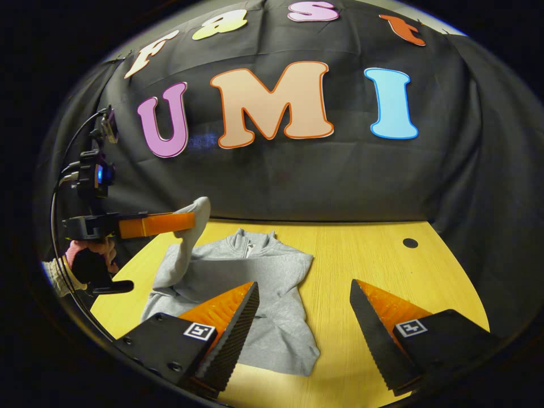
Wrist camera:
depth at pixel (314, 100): 47.5 cm
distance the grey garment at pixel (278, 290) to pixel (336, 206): 39.2 cm
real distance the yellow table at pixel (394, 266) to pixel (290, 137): 56.1 cm
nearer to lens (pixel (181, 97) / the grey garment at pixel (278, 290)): the grey garment at pixel (278, 290)
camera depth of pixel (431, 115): 38.6 cm
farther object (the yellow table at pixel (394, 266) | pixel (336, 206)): pixel (336, 206)
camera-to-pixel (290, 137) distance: 54.9 cm
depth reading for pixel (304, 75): 44.1 cm
